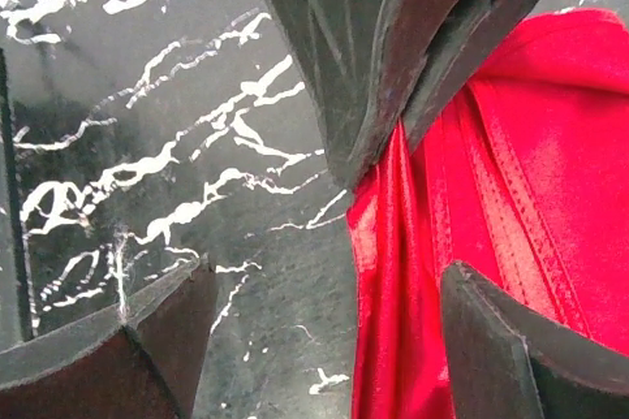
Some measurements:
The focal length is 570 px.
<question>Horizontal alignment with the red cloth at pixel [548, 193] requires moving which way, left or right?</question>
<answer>right</answer>
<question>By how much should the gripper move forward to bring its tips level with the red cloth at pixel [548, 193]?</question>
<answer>50 mm</answer>
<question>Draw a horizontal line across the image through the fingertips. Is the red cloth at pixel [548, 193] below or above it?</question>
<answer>above</answer>
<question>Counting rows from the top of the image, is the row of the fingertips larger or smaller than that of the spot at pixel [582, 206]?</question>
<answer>larger</answer>
